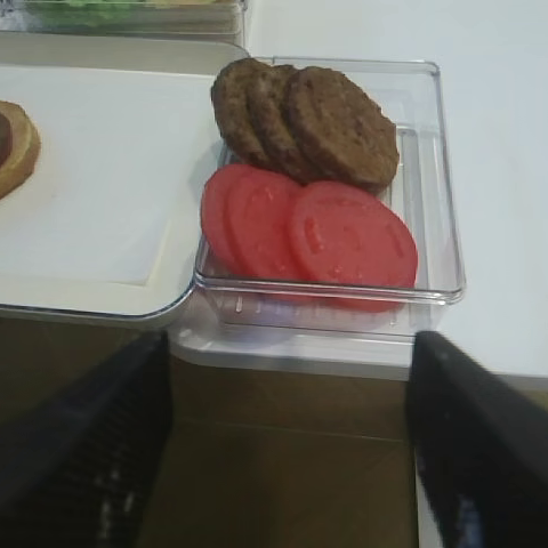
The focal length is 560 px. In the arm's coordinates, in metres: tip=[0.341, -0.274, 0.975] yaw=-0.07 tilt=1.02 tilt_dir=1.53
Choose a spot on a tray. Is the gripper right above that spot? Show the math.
Tray: pixel (95, 240)
Going straight down, the gripper lands at: (307, 528)
Error right in the image ≈ -0.129 m
Error up in the image ≈ 0.165 m
Image right, in the arm's axes = (cos(yaw), sin(yaw)) = (cos(-0.07), sin(-0.07)) = (0.998, -0.070)
Image up, in the arm's axes = (-sin(yaw), cos(yaw)) = (0.070, 0.998)
Move = error right × image right + error up × image up = -0.129 × (0.998, -0.070) + 0.165 × (0.070, 0.998) = (-0.117, 0.174) m
Target = tip + move = (0.341, -0.274) + (-0.117, 0.174) = (0.224, -0.100) m
Distance to move = √((-0.117)² + 0.174²) = 0.210 m
Lined up (within 0.02 m)? 0.210 ≥ 0.02, so no
